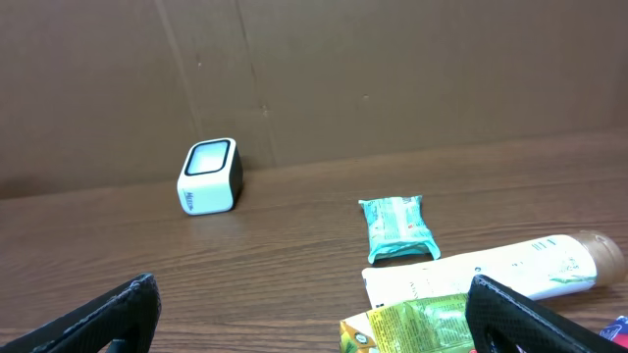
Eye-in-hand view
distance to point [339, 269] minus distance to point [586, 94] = -6.9 in.
